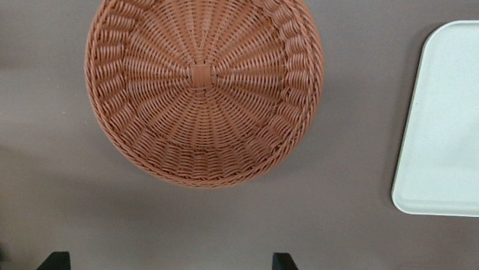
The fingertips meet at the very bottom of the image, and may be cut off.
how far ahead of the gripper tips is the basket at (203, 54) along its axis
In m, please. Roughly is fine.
0.31

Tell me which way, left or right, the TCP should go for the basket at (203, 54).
right

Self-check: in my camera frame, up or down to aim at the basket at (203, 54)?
up

